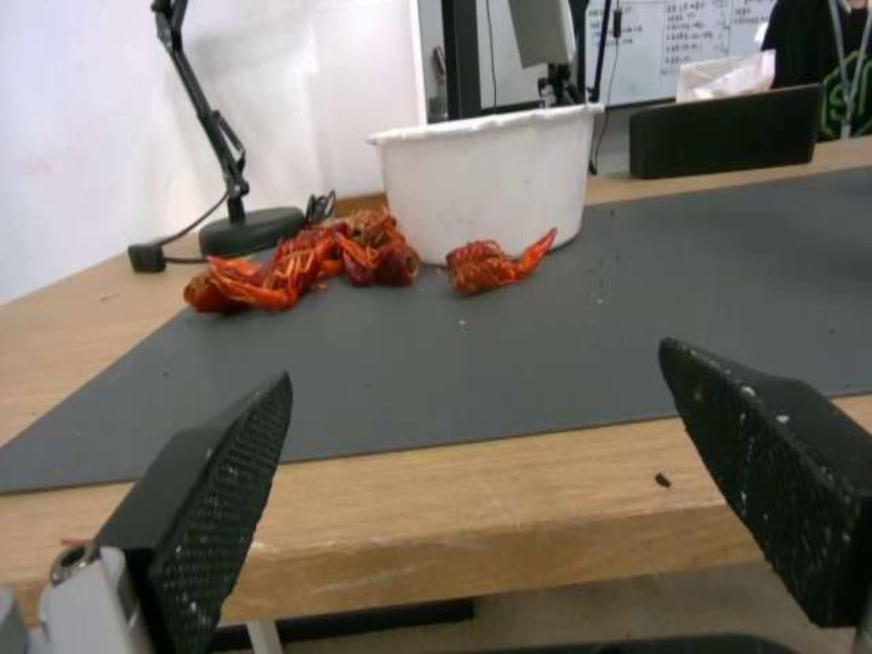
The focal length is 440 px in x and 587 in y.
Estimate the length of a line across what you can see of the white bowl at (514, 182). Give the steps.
Physical span ≈ 17.9 cm
Opposite edges: (389, 199), (587, 173)
Apparent span = √((587 - 389)² + (199 - 173)²) = 200 px
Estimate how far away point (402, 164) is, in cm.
37.5
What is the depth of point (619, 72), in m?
2.350
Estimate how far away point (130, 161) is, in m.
0.752
